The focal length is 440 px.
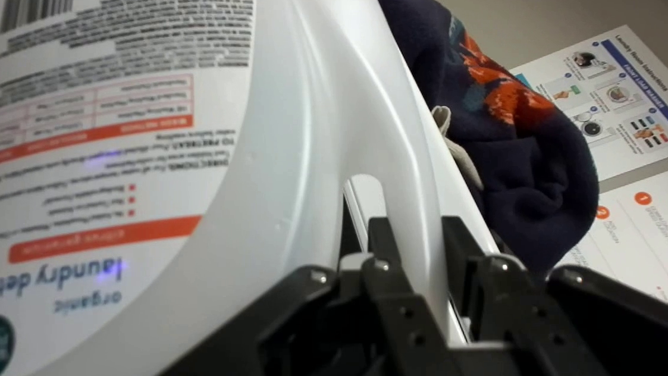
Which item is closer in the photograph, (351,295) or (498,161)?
(351,295)

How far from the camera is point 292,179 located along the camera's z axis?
0.160m

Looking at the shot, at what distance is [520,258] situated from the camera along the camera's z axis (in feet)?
1.717

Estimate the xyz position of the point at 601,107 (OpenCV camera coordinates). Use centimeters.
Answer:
(69.8, -20.9, 114.8)

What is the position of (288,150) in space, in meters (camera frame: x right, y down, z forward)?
(-0.017, -0.014, 0.163)

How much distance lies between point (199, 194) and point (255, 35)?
0.069 metres

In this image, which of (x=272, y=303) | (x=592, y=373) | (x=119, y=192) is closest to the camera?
(x=592, y=373)

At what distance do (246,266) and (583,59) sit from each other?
1353 millimetres

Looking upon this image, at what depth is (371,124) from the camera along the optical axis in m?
0.174

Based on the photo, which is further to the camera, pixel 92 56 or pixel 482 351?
pixel 92 56

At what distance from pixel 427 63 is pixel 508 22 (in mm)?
1104

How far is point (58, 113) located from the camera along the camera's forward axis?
16.5cm

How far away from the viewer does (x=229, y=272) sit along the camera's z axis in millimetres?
145

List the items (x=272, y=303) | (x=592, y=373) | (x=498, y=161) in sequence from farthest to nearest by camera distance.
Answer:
1. (x=498, y=161)
2. (x=272, y=303)
3. (x=592, y=373)

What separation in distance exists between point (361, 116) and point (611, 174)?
3.644 ft

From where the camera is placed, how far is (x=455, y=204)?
26.6 cm

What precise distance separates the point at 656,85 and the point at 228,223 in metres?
1.347

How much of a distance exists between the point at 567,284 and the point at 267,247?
9.2cm

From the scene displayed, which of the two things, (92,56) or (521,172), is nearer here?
(92,56)

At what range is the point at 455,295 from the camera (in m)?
0.146

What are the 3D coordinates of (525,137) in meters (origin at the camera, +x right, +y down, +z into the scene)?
(0.210, -0.056, 0.480)

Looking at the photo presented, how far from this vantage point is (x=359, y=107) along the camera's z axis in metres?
0.175

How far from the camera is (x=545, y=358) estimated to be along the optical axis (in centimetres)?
8.2
